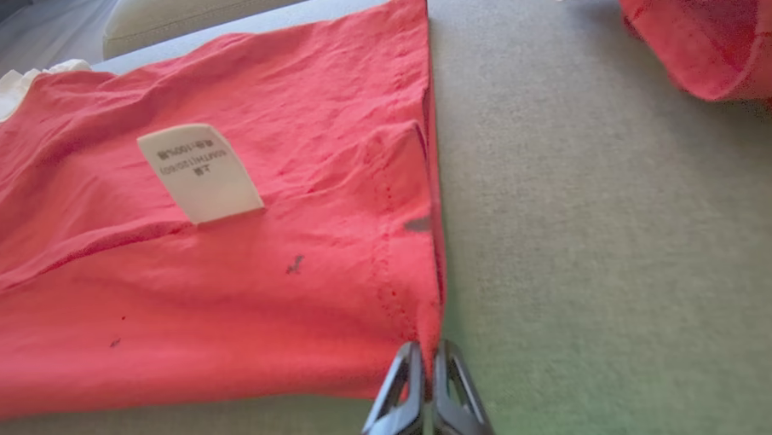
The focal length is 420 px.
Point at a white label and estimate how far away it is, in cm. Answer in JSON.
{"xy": [188, 152], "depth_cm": 15.4}
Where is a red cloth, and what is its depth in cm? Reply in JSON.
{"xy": [67, 303], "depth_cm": 16.9}
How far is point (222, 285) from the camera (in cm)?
15.2
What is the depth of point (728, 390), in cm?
11.4
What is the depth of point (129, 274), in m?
0.165
